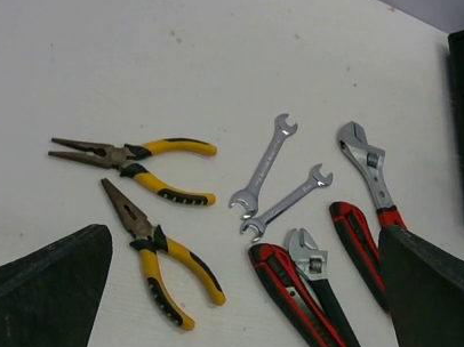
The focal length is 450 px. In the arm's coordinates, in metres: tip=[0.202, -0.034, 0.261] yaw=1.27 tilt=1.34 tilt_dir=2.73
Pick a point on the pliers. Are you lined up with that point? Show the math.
Pliers: at (102, 155)
Spot straight below the gripper: (118, 329)
Gap right in the picture ≈ -0.035 m
Gap up in the picture ≈ 0.161 m
Picture right, in the arm's axes = (cos(yaw), sin(yaw)) = (cos(1.27), sin(1.27)) = (0.296, 0.955)
Picture up, in the arm's axes = (-sin(yaw), cos(yaw)) = (-0.955, 0.296)
Move = gap right · picture right + gap up · picture up = -0.035 · (0.296, 0.955) + 0.161 · (-0.955, 0.296) = (-0.164, 0.014) m
Target = tip + move = (0.202, -0.034) + (-0.164, 0.014) = (0.038, -0.020) m
Distance to move = √((-0.164)² + 0.014²) = 0.165 m
Lined up (within 0.02 m)? 0.165 ≥ 0.02, so no
